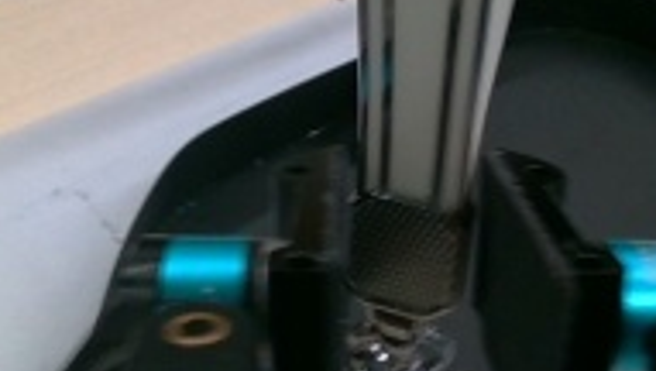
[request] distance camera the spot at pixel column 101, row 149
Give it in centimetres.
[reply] 25.4 centimetres
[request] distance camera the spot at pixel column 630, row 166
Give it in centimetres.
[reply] 29.5 centimetres
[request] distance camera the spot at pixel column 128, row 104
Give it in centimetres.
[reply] 26.9 centimetres
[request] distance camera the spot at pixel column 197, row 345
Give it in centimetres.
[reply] 6.5 centimetres
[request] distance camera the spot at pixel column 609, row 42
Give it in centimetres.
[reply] 33.7 centimetres
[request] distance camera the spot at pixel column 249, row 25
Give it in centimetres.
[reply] 32.5 centimetres
